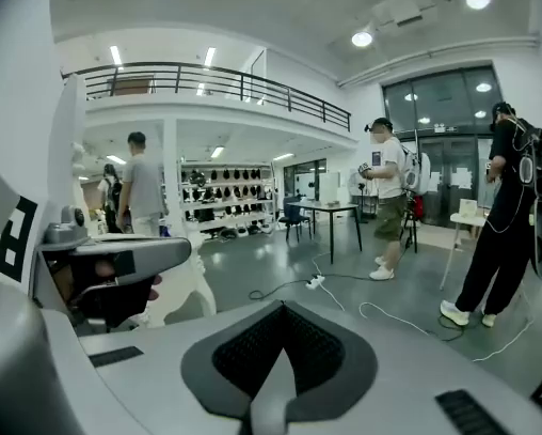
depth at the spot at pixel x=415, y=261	167.5 cm
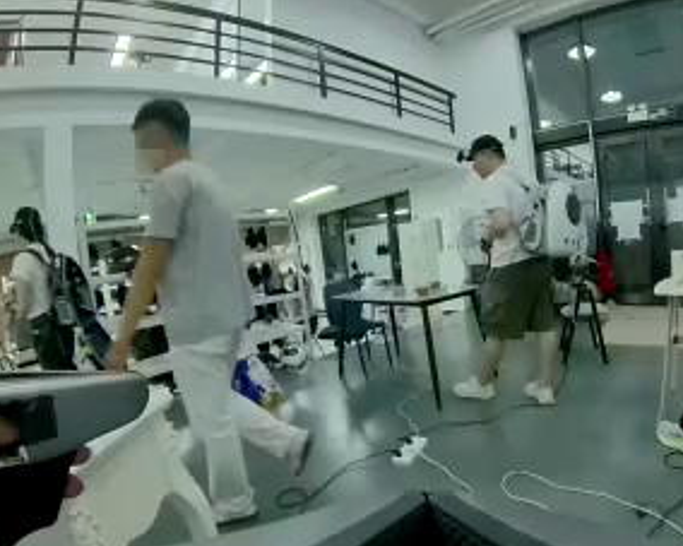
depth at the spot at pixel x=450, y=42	527.9 cm
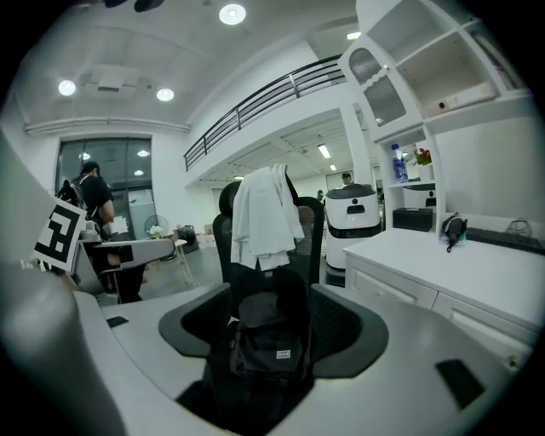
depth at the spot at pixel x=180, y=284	186.4 cm
